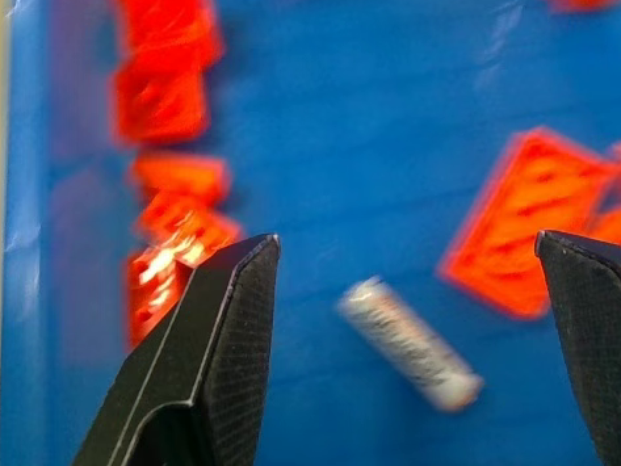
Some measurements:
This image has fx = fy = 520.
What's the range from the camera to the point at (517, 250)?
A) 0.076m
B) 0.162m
B
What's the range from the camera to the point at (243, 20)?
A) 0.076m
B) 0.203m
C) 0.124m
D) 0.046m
B
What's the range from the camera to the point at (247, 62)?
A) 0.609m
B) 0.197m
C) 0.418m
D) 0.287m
B
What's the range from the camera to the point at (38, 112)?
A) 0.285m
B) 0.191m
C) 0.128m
C
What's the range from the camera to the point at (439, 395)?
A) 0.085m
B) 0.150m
B
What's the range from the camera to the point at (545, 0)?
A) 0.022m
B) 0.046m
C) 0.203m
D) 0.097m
C
